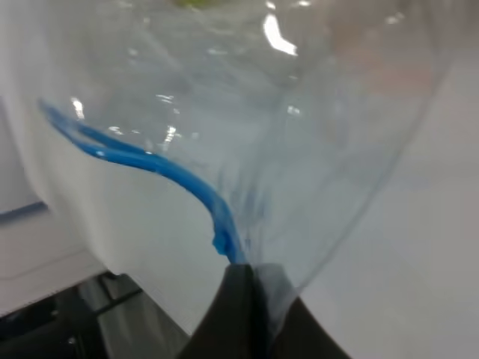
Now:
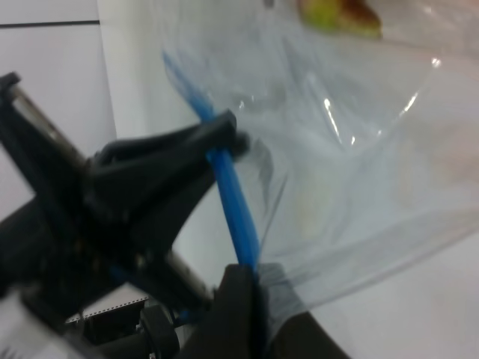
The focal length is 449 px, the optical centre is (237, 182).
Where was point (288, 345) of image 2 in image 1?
on the gripper
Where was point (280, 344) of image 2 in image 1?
on the gripper
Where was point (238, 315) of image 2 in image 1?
on the gripper
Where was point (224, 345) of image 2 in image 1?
on the gripper
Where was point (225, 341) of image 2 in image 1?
on the gripper
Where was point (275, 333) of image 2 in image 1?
on the gripper
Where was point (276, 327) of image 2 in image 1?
on the gripper
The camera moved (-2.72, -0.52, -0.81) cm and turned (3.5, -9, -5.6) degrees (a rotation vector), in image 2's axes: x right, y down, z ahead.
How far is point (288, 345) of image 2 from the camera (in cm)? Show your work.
Match in image 1: it moves with the camera, so can't triangulate
Estimated depth ≈ 8.1 cm
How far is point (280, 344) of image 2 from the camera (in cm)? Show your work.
Match in image 1: it moves with the camera, so can't triangulate
Estimated depth ≈ 8.1 cm
